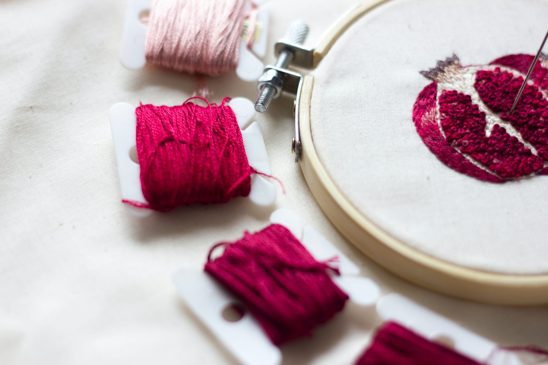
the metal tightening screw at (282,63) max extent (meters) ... 0.03
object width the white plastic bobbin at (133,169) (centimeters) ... 3
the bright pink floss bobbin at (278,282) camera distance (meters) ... 0.13
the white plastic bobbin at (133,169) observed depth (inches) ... 6
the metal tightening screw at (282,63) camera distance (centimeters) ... 16
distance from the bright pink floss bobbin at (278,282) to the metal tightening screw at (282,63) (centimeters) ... 6
